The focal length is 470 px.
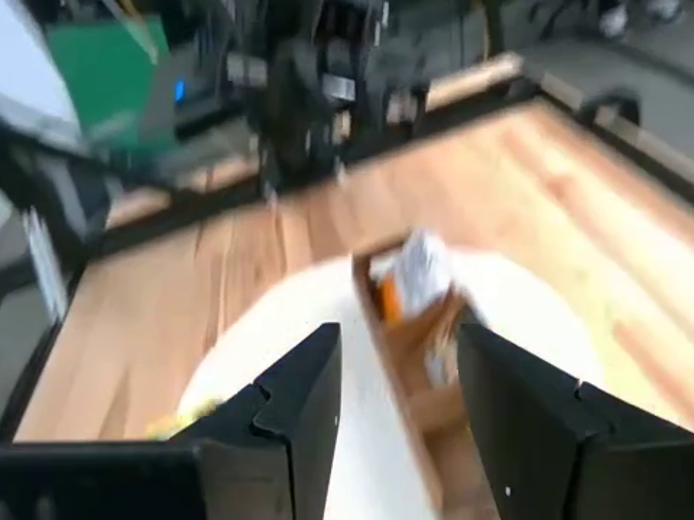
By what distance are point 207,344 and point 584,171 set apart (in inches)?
18.54

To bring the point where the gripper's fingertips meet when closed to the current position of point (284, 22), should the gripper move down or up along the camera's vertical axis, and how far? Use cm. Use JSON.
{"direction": "up", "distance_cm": 23.5}

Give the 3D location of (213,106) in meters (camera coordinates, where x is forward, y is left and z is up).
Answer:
(0.942, 0.266, 0.307)

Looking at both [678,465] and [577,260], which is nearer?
[678,465]

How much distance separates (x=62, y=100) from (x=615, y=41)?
3.544m

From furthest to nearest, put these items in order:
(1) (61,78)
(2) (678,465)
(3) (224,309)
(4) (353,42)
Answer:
(1) (61,78), (3) (224,309), (4) (353,42), (2) (678,465)

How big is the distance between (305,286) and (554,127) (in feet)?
1.304

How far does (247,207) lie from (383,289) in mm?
348

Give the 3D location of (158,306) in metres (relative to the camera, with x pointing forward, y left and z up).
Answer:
(0.592, 0.236, -0.059)

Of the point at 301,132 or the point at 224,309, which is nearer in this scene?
the point at 224,309

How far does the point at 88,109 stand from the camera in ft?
10.937

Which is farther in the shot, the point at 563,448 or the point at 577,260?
the point at 577,260

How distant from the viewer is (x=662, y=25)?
271.3 centimetres

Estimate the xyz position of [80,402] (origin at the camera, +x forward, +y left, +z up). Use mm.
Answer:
(506, 285, -152)

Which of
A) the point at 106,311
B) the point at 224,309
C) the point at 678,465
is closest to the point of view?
the point at 678,465

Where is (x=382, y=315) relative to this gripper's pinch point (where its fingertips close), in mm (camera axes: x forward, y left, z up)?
(303, -17, -30)

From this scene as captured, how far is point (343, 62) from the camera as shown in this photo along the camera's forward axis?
1.344 feet

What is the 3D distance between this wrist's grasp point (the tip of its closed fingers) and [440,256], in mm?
293

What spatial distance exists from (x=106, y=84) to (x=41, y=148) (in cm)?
316.6

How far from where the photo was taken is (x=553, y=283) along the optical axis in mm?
428

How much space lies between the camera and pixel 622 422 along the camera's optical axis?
0.195 feet

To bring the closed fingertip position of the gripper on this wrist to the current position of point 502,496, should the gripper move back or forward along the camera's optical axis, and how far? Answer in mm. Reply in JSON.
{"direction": "back", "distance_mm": 28}

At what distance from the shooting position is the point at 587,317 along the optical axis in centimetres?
39.0

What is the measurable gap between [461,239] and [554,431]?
1.519 ft

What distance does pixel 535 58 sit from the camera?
290.3cm

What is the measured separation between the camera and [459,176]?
605mm

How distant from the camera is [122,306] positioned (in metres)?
0.618
